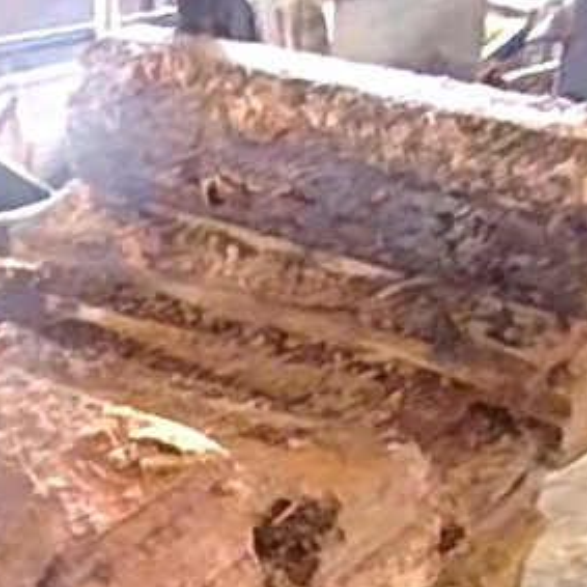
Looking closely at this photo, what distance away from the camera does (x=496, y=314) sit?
39.23 inches

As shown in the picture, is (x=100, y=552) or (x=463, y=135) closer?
(x=100, y=552)

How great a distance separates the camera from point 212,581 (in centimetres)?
67.3

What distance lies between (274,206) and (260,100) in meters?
0.086

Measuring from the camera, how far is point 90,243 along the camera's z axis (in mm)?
1173

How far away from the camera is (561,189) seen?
90.4cm

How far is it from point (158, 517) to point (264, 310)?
0.509m

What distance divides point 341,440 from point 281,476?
0.051m

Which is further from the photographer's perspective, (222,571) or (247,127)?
(247,127)

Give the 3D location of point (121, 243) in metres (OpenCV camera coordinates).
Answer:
(-0.155, -0.045, 1.177)

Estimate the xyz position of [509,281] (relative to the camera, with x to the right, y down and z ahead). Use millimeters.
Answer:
(157, -9, 972)

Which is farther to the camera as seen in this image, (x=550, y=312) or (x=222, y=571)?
(x=550, y=312)

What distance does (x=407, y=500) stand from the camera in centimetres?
84.3

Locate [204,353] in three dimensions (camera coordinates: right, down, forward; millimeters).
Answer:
(-72, 49, 1055)

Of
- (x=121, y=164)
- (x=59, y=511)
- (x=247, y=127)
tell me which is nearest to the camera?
(x=59, y=511)

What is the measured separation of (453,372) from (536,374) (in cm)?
6.3

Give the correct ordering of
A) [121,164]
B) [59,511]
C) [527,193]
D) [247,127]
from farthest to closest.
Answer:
[121,164] → [247,127] → [527,193] → [59,511]

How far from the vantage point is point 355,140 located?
0.994m

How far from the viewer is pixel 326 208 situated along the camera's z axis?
1.035 metres

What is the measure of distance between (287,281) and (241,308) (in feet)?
0.180

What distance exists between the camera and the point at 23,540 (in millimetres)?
532

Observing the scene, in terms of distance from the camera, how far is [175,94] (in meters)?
1.111

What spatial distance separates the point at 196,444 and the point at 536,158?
391 millimetres
